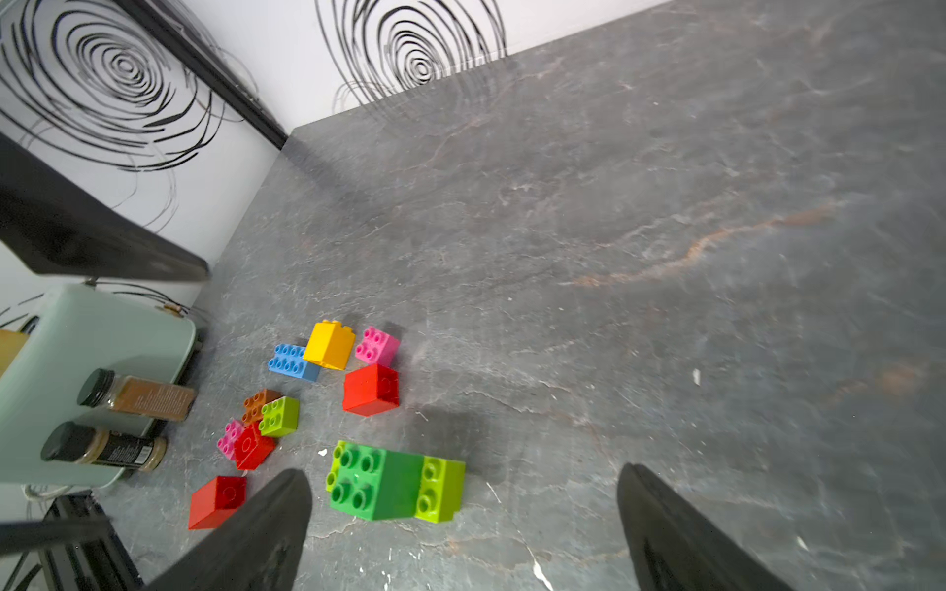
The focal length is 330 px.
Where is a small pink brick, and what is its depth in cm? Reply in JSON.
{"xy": [376, 349], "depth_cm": 32.1}
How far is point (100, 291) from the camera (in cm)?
44.3
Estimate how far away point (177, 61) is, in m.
0.630
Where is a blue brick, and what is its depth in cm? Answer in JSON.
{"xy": [287, 364], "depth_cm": 37.1}
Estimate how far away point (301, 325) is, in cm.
42.7
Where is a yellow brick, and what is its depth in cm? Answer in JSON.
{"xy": [330, 345], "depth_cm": 34.3}
